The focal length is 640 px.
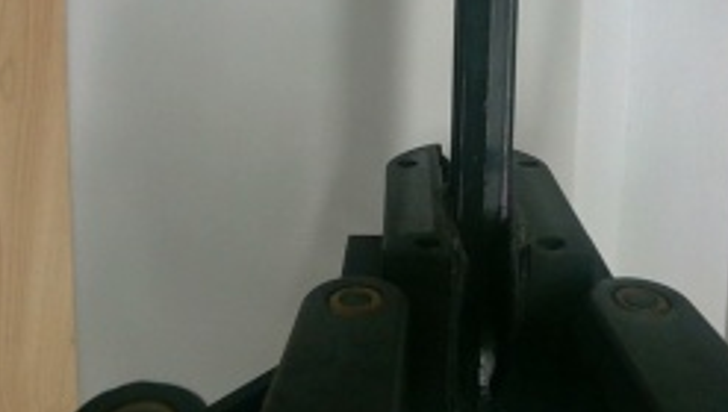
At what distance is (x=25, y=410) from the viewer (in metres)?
0.363

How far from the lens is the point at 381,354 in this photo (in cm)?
6.7

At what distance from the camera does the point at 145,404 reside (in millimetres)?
64

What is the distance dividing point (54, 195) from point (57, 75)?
0.204ft

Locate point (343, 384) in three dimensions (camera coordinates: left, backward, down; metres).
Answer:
(0.002, -0.063, 0.017)

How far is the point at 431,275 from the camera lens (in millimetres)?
80

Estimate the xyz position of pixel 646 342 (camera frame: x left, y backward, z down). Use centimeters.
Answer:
(-3.0, -6.6, 1.4)

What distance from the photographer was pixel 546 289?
7.8 centimetres

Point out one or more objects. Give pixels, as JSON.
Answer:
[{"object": "thin black handle", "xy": [484, 48]}, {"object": "white lid", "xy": [252, 92]}]

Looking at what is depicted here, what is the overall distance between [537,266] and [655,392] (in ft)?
0.075

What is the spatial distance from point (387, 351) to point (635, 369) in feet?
0.081

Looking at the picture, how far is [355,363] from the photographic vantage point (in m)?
0.066

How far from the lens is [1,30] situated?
0.330 metres

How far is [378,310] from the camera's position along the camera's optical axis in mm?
74
